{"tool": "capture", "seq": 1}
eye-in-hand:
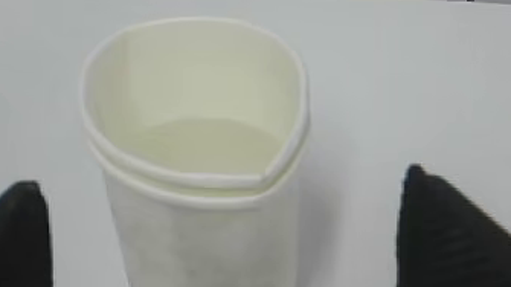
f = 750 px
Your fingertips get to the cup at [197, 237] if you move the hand 0.6 cm left, 4.5 cm down and 5.8 cm forward.
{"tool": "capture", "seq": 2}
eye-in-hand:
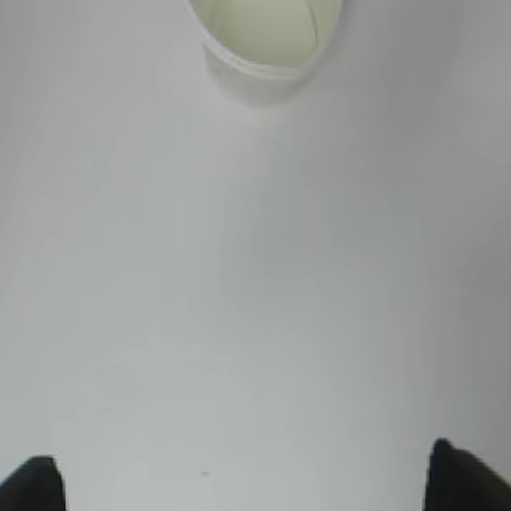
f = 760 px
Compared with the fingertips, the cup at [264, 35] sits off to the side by 1.7 cm right.
